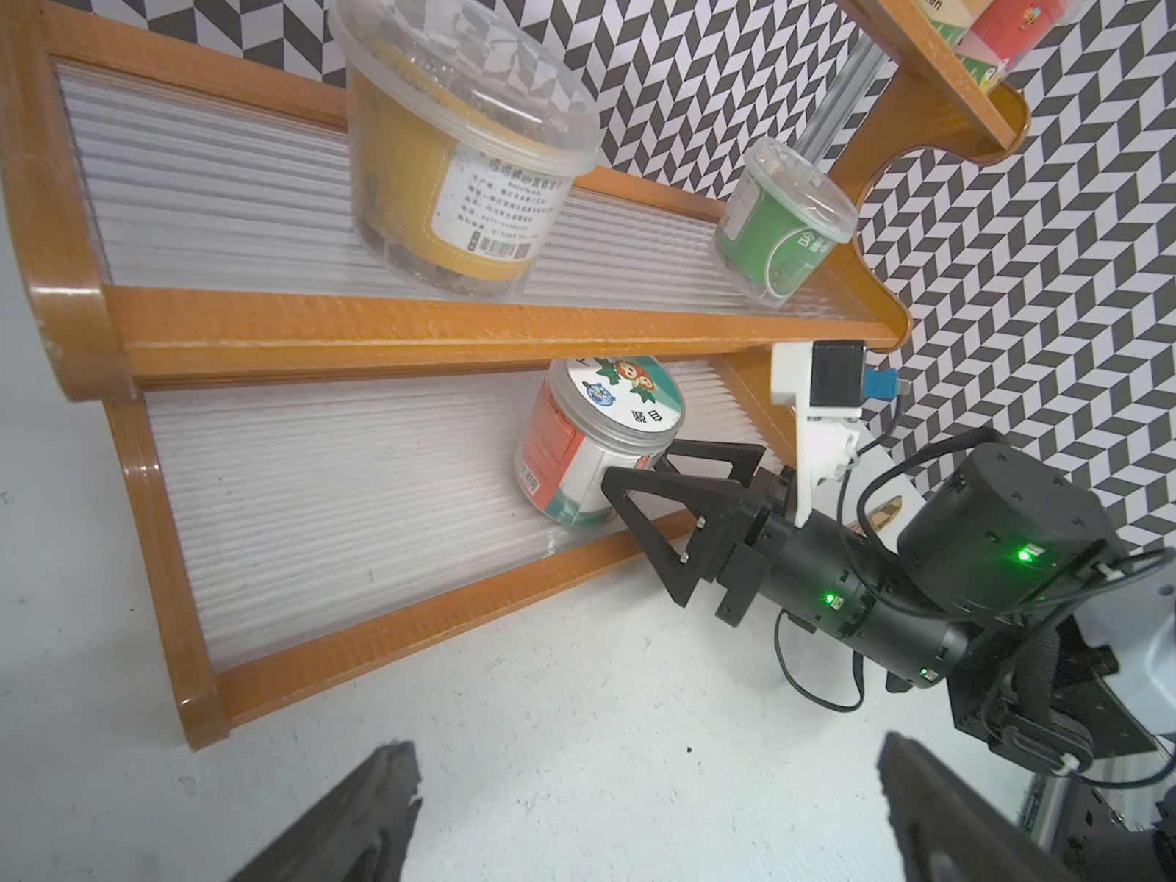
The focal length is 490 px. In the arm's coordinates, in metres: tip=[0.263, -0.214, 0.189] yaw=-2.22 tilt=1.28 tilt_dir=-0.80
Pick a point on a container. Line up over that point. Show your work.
Container: pixel (475, 120)
Spot straight below the gripper: (430, 877)
Gap right in the picture ≈ -0.066 m, after correcting for the viewing angle (in raw pixels, the point is right of the landing spot)
Gap up in the picture ≈ 0.131 m
Picture right, in the arm's axes = (cos(yaw), sin(yaw)) = (cos(-2.22), sin(-2.22)) = (-0.605, -0.797)
Picture up, in the arm's axes = (-sin(yaw), cos(yaw)) = (0.797, -0.605)
Move = gap right × picture right + gap up × picture up = -0.066 × (-0.605, -0.797) + 0.131 × (0.797, -0.605) = (0.144, -0.027) m
Target = tip + move = (0.263, -0.214) + (0.144, -0.027) = (0.407, -0.241) m
Distance to move = √(0.144² + (-0.027)²) = 0.147 m
Lined up before the move (within 0.02 m)? 0.147 ≥ 0.02, so no
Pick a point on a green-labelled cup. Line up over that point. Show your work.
Green-labelled cup: pixel (789, 215)
Spot straight below the gripper: (430, 877)
Gap right in the picture ≈ 0.089 m
Gap up in the picture ≈ 0.261 m
Picture right, in the arm's axes = (cos(yaw), sin(yaw)) = (cos(-2.22), sin(-2.22)) = (-0.605, -0.797)
Picture up, in the arm's axes = (-sin(yaw), cos(yaw)) = (0.797, -0.605)
Move = gap right × picture right + gap up × picture up = 0.089 × (-0.605, -0.797) + 0.261 × (0.797, -0.605) = (0.154, -0.229) m
Target = tip + move = (0.263, -0.214) + (0.154, -0.229) = (0.417, -0.443) m
Distance to move = √(0.154² + (-0.229)²) = 0.276 m
Lined up before the move (within 0.02 m)? 0.276 ≥ 0.02, so no
